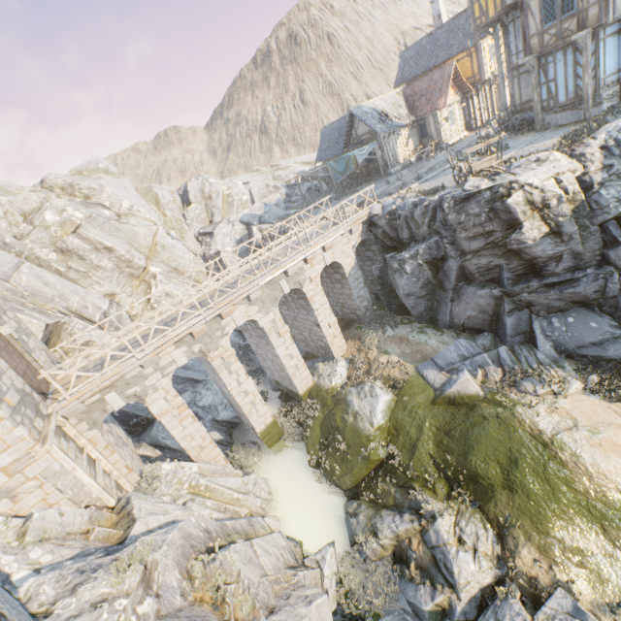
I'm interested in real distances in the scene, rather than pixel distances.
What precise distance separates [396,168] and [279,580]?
30222 millimetres

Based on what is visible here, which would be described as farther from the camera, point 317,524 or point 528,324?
point 528,324

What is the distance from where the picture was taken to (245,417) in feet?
55.2

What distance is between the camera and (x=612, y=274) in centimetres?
1223

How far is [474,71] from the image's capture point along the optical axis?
28734 mm

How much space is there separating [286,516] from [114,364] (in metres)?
9.43

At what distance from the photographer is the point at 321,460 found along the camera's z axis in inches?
576

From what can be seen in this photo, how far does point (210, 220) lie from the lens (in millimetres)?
33375

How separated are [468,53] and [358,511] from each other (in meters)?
37.4

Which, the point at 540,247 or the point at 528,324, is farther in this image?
the point at 528,324

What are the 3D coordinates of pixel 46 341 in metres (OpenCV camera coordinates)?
(-14.30, 1.65, 16.80)

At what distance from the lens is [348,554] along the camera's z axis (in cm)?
1118

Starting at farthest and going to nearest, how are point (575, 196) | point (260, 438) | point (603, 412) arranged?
point (260, 438)
point (575, 196)
point (603, 412)

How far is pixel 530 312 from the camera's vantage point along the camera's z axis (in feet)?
46.7

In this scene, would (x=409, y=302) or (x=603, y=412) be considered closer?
(x=603, y=412)

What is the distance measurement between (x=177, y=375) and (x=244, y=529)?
12.1 m

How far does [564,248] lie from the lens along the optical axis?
41.3 ft

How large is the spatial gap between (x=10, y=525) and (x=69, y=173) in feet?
108

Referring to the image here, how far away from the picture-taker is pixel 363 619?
375 inches

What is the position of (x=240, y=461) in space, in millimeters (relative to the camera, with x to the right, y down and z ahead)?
(-3788, 8124, 16719)

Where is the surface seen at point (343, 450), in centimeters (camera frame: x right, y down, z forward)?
(150, 628, 1390)

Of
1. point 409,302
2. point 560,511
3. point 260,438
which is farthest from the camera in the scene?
point 409,302

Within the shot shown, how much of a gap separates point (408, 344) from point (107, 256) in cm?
2387
